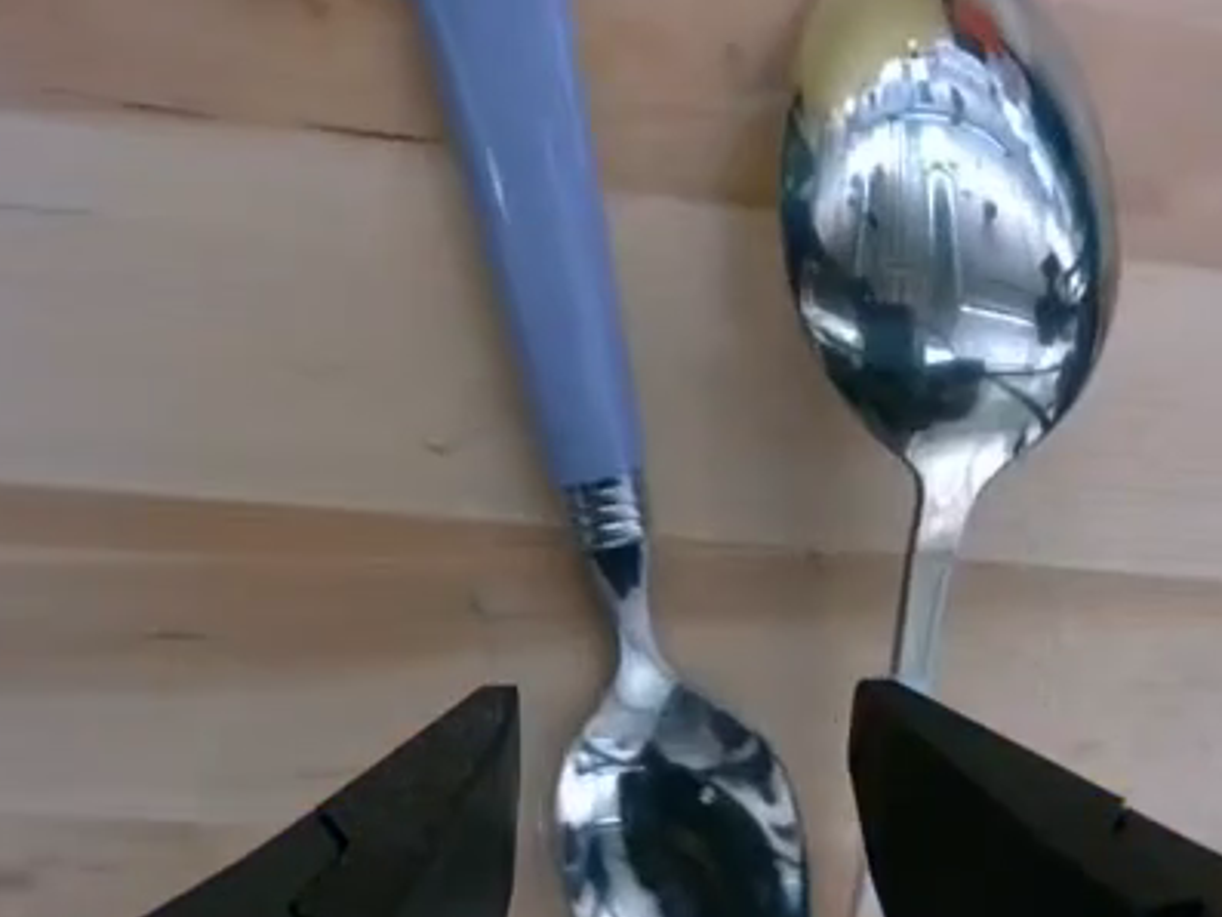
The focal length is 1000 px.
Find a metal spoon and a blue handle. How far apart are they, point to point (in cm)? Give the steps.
Metal spoon: pixel (949, 232), depth ≈ 11.3 cm
Blue handle: pixel (561, 266), depth ≈ 12.0 cm
Offset in the image plane ≈ 4.4 cm
Depth offset = 12.0 - 11.3 = 0.7 cm
Distance = √(offset in the image plane² + depth offset²) = √(4.4² + 0.7²) = 4.5 cm
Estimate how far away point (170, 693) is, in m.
0.135
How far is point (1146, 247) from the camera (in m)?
0.132
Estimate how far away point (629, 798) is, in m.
0.134
